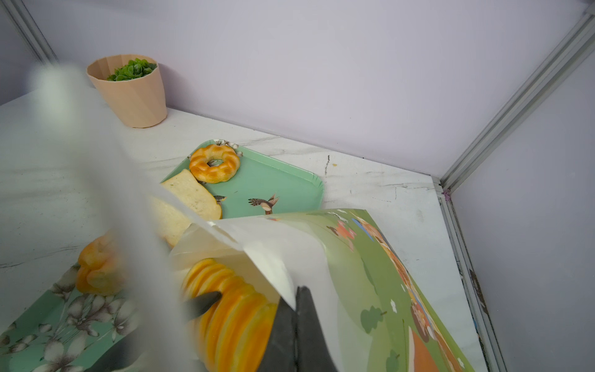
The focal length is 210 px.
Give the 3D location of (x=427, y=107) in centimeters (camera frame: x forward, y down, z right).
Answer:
(46.7, -15.3, 30.0)

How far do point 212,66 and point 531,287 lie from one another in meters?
0.752

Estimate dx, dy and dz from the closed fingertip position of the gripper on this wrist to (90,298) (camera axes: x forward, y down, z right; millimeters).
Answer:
(195, 104, -282)

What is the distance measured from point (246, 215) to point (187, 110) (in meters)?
0.417

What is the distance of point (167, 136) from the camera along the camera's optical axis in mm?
523

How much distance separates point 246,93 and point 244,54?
0.087 meters

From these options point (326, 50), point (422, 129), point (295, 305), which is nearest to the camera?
point (295, 305)

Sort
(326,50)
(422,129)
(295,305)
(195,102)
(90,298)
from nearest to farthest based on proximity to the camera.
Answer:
1. (295,305)
2. (90,298)
3. (326,50)
4. (422,129)
5. (195,102)

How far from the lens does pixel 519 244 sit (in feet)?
1.206

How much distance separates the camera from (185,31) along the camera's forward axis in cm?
48.2

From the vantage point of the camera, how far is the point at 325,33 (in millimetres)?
422

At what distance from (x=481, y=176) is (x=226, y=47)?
0.655m

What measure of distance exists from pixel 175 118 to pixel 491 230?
0.787 metres

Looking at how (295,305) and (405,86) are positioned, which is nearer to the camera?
(295,305)

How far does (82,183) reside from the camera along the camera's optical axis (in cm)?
41.0

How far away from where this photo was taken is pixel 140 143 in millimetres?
496

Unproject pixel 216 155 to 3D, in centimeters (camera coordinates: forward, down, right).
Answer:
(46.6, -5.1, -17.3)

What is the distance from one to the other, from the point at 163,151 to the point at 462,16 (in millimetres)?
642

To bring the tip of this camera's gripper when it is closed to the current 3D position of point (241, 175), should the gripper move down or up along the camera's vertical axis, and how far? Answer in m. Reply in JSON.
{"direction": "up", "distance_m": 0.061}

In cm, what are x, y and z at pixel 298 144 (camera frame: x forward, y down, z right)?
(56.5, -9.0, 1.2)

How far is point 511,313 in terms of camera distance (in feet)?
1.171

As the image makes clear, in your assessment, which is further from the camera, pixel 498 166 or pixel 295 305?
pixel 498 166

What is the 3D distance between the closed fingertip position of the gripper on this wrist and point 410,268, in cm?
37.2

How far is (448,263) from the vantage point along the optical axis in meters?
0.398

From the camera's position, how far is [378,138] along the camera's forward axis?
1.783 ft

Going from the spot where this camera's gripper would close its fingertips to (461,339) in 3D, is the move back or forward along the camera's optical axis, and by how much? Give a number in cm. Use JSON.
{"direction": "forward", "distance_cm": 22.4}

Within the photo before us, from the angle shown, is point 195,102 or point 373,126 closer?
point 373,126
